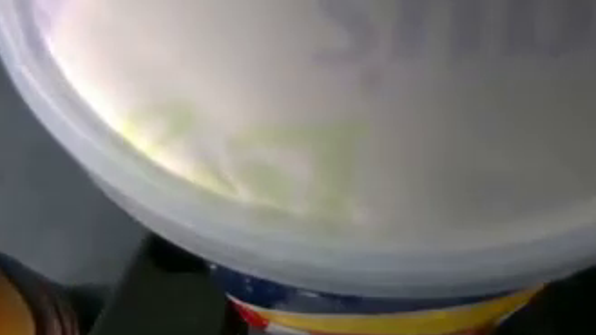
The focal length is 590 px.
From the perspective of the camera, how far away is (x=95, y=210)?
0.29 meters

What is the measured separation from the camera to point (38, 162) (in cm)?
31.0

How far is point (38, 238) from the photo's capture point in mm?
291

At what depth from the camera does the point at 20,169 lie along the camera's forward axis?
12.16 inches
